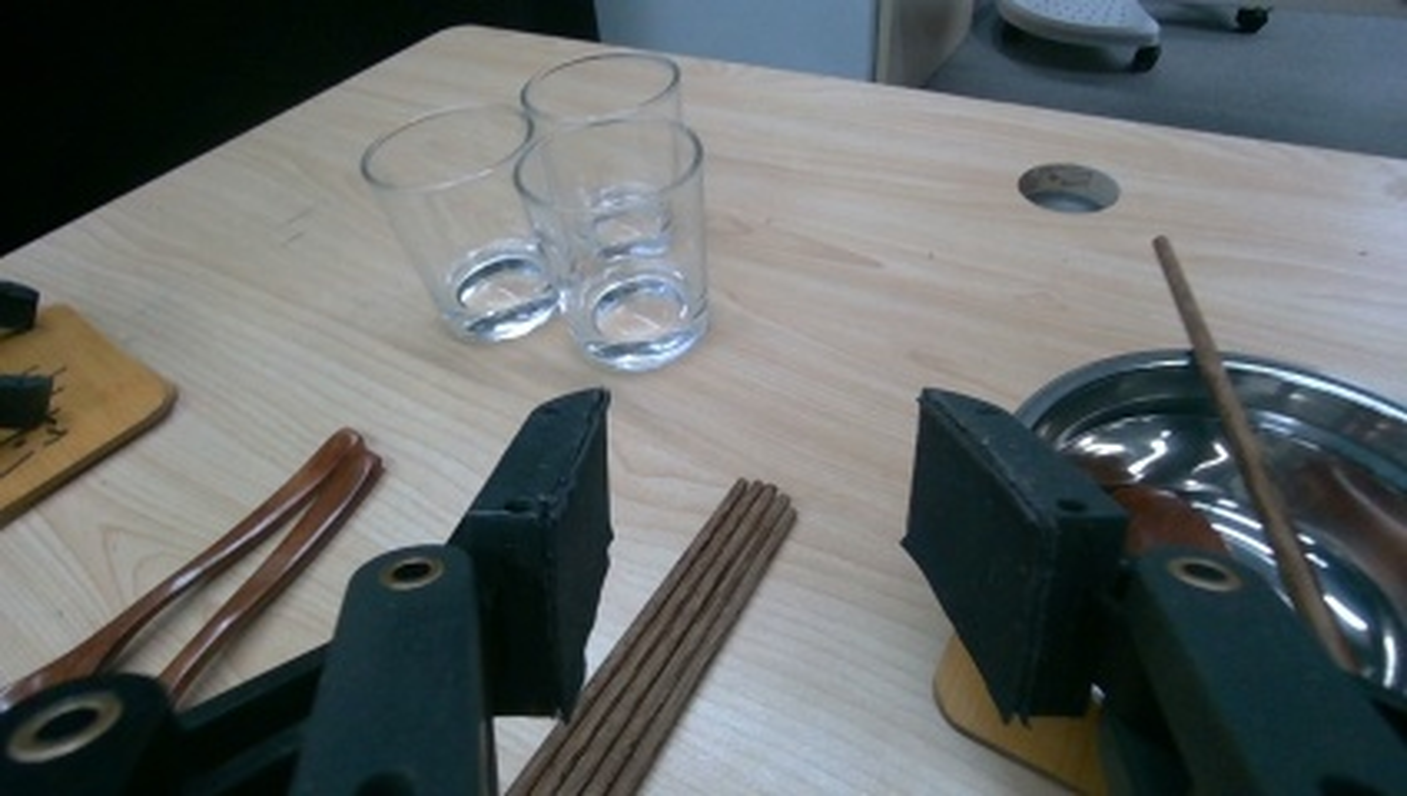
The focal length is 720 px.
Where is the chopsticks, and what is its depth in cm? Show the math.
Position in the image: (678, 641)
Edge pixels: (629, 631), (698, 682)
Size in the image = sqrt((698 - 629)**2 + (682 - 631)**2) = 86 px
True size ~ 2.7 cm
Distance from the camera = focal length * true size / size in the image = 720 * 2.7 / 86 = 22.6 cm
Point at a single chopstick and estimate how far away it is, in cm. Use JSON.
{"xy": [1239, 436], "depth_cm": 19.2}
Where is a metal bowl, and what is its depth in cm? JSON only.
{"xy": [1166, 389], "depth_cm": 22.3}
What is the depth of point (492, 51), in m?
0.600
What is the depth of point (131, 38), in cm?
107.0
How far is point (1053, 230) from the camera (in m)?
0.354
